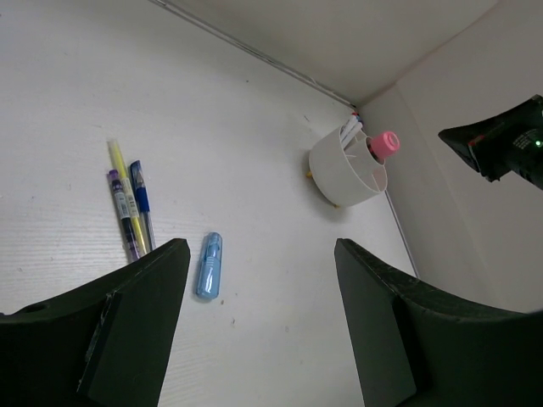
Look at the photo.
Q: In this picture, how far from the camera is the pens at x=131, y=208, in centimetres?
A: 35.7
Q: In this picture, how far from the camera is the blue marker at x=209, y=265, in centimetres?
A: 39.4
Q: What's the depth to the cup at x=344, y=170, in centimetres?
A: 57.8
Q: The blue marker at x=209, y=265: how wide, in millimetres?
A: 26
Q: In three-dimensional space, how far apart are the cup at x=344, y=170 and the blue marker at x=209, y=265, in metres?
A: 0.302
